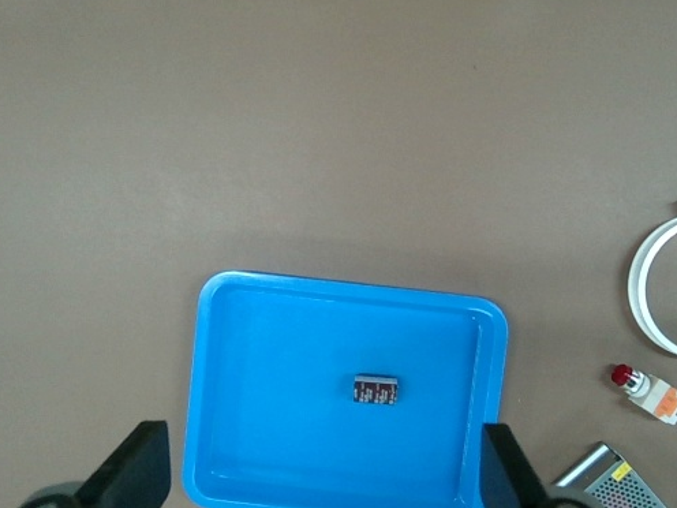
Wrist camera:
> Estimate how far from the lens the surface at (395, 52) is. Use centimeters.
~58.6 cm
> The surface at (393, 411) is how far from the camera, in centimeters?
~59.9 cm
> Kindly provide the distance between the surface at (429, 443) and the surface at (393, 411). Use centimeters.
~5.5 cm
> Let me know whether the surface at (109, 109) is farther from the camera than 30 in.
No
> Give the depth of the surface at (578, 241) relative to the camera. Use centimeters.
~58.7 cm
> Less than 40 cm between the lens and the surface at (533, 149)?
No
